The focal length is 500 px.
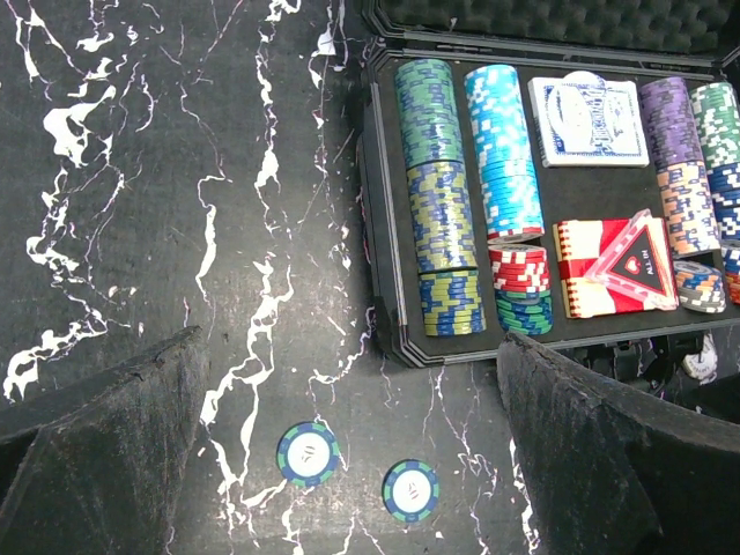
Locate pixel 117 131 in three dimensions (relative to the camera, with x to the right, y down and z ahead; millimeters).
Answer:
(-162, -94, 316)

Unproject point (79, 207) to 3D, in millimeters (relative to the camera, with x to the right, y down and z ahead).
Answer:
(-179, -43, 302)

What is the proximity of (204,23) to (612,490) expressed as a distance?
371 millimetres

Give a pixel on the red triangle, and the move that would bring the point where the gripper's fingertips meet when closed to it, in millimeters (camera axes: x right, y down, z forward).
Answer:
[636, 257], offset (186, -33, 191)

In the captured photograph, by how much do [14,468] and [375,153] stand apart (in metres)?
0.283

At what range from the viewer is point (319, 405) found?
1.076ft

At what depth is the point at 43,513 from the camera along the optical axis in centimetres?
7.0

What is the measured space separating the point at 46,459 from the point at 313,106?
1.071ft

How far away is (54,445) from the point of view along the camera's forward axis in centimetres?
7.3

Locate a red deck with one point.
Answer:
[582, 268]

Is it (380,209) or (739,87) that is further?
(739,87)

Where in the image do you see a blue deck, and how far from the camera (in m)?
(587, 120), 0.358 m

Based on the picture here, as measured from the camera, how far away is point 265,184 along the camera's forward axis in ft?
1.117

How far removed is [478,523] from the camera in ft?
1.146

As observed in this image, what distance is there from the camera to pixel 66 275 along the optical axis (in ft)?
0.963

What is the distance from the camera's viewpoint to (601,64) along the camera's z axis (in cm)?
38.6

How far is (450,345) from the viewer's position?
30.8 centimetres

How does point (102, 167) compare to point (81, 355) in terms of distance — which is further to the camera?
point (102, 167)

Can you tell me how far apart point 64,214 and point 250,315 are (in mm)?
128

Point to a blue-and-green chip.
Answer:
(308, 451)

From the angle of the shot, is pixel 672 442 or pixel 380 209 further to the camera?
pixel 380 209
